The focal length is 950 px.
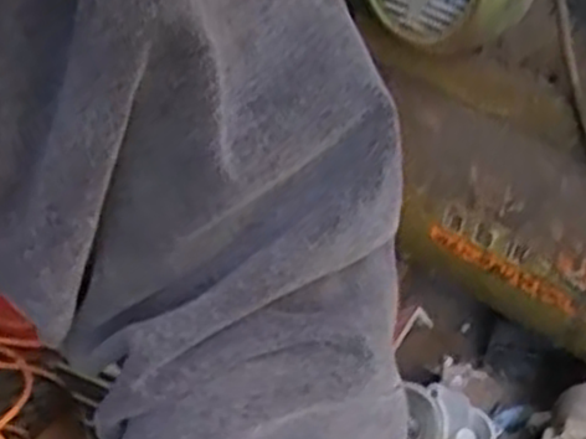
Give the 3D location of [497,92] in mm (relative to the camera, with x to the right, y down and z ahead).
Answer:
(198, -123, 921)

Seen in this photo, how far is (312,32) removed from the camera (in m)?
0.280

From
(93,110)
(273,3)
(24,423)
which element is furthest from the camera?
(24,423)

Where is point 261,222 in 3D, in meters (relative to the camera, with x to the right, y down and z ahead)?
(-0.010, 0.001, 0.297)

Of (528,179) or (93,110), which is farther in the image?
(528,179)

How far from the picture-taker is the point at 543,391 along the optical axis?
1.207m

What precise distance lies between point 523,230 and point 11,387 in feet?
1.920

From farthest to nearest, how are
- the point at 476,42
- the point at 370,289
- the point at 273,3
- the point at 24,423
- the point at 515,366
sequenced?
the point at 515,366
the point at 24,423
the point at 476,42
the point at 370,289
the point at 273,3

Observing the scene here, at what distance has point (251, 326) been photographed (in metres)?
0.286

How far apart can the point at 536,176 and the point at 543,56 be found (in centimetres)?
11.8

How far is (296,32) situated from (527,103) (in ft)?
2.228

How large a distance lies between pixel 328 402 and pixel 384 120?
0.288 feet

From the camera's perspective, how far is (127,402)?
299mm

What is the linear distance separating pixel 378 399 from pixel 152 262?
8.7 cm

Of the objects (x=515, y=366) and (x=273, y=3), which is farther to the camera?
(x=515, y=366)

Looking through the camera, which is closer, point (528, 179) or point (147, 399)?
point (147, 399)

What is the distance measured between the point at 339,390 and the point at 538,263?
701mm

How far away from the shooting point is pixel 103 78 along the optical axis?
0.226 m

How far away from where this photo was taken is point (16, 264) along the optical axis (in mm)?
247

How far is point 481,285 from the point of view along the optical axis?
1064 millimetres

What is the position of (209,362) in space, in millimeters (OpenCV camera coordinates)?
(-25, 44, 286)

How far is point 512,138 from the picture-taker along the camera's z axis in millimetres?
928

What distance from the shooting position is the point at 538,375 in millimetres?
1199
